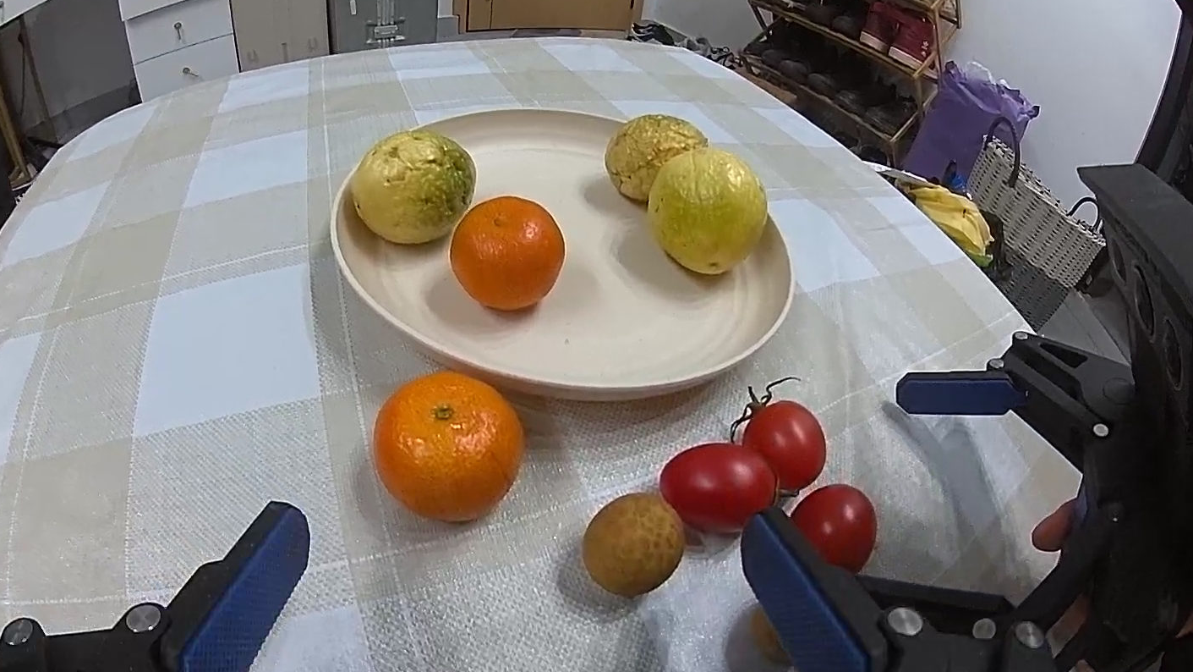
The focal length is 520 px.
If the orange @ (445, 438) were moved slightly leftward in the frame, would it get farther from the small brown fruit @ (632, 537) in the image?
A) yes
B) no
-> A) yes
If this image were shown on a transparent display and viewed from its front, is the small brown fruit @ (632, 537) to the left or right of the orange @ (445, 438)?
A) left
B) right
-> B) right
